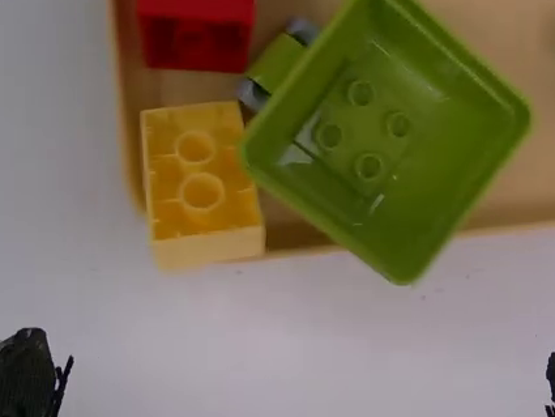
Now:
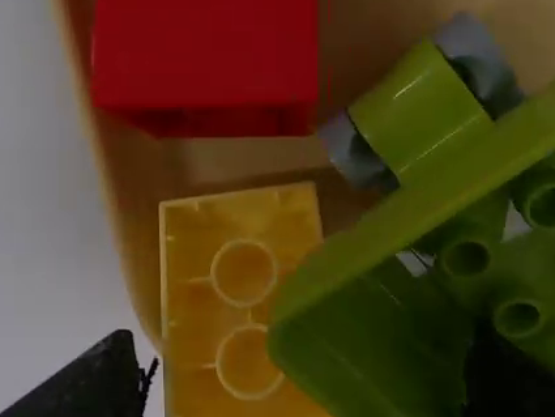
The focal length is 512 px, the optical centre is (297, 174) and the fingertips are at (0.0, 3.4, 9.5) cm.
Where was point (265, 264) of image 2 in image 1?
[208, 147]
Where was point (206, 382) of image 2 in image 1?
[175, 209]
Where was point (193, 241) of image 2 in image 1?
[167, 134]
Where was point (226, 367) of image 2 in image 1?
[186, 196]
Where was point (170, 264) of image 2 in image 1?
[150, 145]
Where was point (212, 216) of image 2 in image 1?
[174, 124]
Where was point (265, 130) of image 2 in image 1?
[212, 62]
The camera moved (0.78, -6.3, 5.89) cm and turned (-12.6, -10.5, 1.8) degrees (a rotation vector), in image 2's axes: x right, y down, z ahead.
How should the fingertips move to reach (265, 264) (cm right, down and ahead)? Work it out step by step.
Match in image 1: (208, 147)
Lens distortion: small
Corrected for the turn = (208, 147) rotated by (12.6, 10.5, -1.8) degrees = (299, 33)
Disparity in y = 33 - 264 = -231 px
Pixels from centre = 33 - 174 = -141 px
Depth = (focal length × move down - pixels from centre × move ahead) / disparity = (512 × (-6.3) - (-141) × 5.89) / (-231) = (-3225.6 - (-830.49)) / (-231) = -2395.11 / (-231) = 10.4 cm
Right of the camera = (x - centre x) × depth / focal length = (265 - 297) × 10.4 / 512 = -0.7 cm
Down from the camera = (y - centre y) × depth / focal length = (264 - 174) × 10.4 / 512 = 1.8 cm
Offset = (right, down, depth) - fingertips = (-0.7, 1.8, 10.4) - (0.0, 3.4, 9.5) = (-0.7, -1.6, 0.9) cm
Between the fingers? no
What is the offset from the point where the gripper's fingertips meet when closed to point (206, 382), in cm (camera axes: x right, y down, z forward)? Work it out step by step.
Match in image 1: (175, 209)
Lens distortion: small
Corrected for the turn = (175, 209) rotated by (12.6, 10.5, -1.8) degrees = (270, 98)
Disparity in y = 98 - 382 = -284 px
Pixels from centre = 98 - 174 = -76 px
Depth = (focal length × move down - pixels from centre × move ahead) / disparity = (512 × (-6.3) - (-76) × 5.89) / (-284) = (-3225.6 - (-447.64)) / (-284) = -2777.96 / (-284) = 9.8 cm
Right of the camera = (x - centre x) × depth / focal length = (206 - 297) × 9.8 / 512 = -1.7 cm
Down from the camera = (y - centre y) × depth / focal length = (382 - 174) × 9.8 / 512 = 4.0 cm
Offset = (right, down, depth) - fingertips = (-1.7, 4.0, 9.8) - (0.0, 3.4, 9.5) = (-1.7, 0.6, 0.3) cm
Between the fingers? yes
